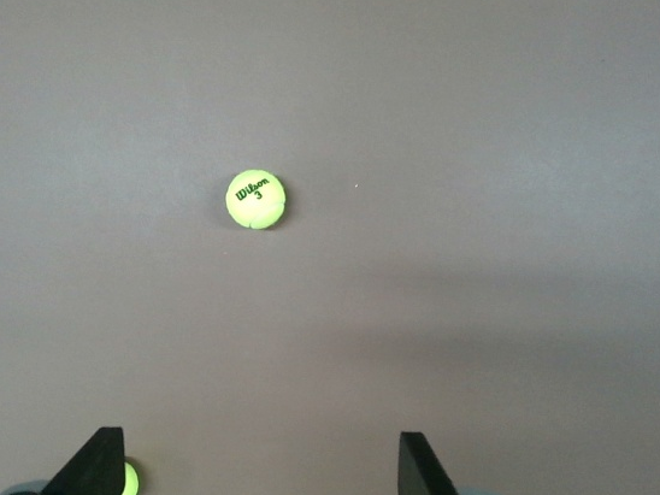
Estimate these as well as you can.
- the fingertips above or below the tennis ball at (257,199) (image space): below
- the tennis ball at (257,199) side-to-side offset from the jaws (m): 0.029 left
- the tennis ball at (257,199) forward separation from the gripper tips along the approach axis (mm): 371
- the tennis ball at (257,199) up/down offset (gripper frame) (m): 0.122 up
